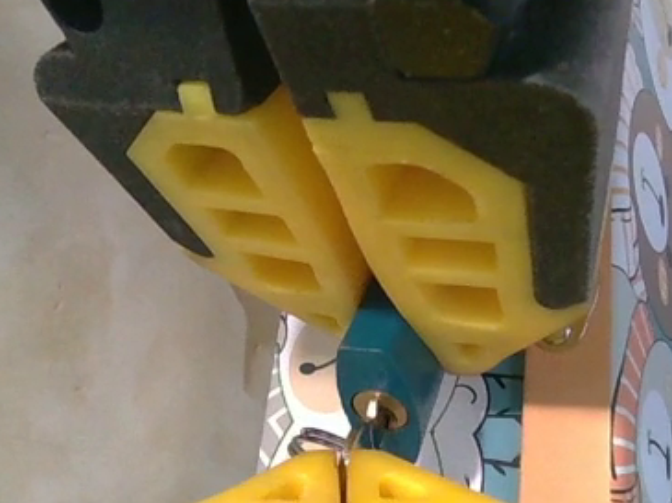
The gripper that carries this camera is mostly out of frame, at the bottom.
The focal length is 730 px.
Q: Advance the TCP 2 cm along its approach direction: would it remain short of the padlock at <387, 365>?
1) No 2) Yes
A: 1)
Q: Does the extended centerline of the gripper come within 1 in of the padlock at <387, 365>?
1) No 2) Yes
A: 2)
